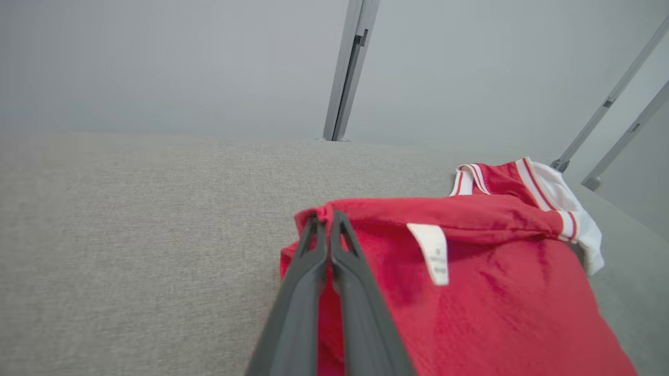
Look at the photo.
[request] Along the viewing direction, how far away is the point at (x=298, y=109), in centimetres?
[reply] I'd estimate 62 centimetres.
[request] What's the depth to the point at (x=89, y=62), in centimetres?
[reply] I'd estimate 44 centimetres.
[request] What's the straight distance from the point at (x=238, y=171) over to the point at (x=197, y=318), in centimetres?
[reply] Just about 16 centimetres.
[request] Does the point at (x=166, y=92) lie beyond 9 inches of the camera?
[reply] Yes.
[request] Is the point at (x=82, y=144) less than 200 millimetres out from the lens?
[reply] No.
